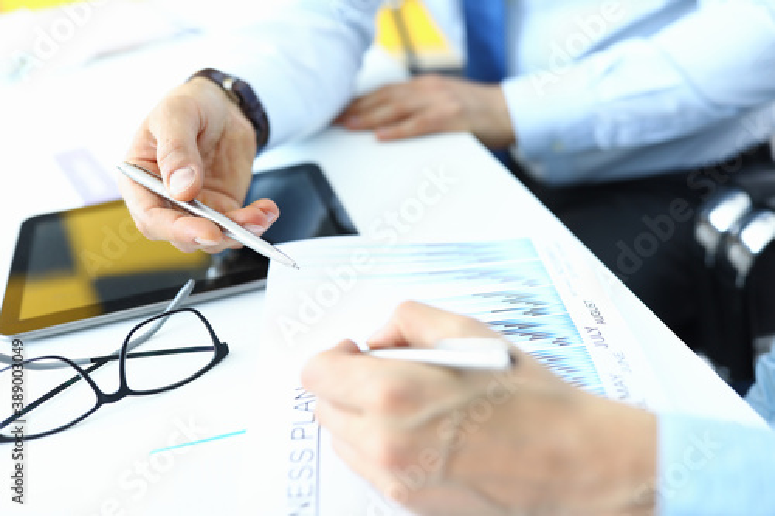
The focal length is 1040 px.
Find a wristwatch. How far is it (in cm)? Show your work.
Location: (242, 101)
Opposite edges: (211, 68), (268, 138)
Size in the image = sqrt((268 - 211)^2 + (138 - 68)^2) = 90 px
Real size ≈ 6.6 cm
Distance from the camera = focal length * real size / size in the image = 1040 * 6.6 / 90 = 76.3 cm
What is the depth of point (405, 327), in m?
0.506
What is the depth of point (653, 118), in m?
0.832
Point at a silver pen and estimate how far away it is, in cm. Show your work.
Location: (206, 214)
Opposite edges: (118, 165), (298, 267)
Size in the image = sqrt((298 - 118)^2 + (267 - 165)^2) = 207 px
Real size ≈ 11.9 cm
Distance from the camera = focal length * real size / size in the image = 1040 * 11.9 / 207 = 59.8 cm
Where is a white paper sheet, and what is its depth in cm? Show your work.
Location: (445, 281)
Opposite edges: (275, 361), (606, 299)
Size in the image = sqrt((606 - 275)^2 + (361 - 299)^2) = 337 px
Real size ≈ 19.1 cm
Distance from the camera = focal length * real size / size in the image = 1040 * 19.1 / 337 = 58.9 cm
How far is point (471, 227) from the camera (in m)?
0.665
